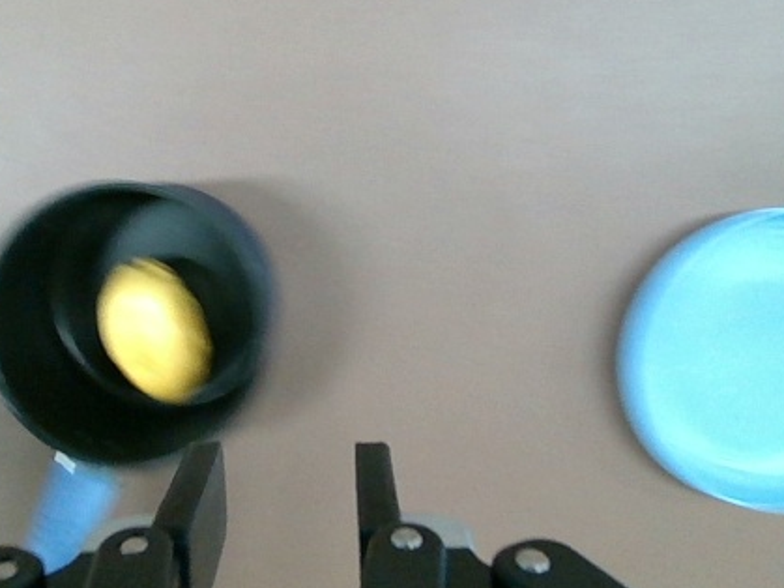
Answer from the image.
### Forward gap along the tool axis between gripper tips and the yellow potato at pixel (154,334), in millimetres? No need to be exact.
272

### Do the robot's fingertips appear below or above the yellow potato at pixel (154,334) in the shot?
below

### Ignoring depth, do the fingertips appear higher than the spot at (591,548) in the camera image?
yes

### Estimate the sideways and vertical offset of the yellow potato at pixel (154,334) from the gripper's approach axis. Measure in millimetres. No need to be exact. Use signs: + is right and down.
-96, 43

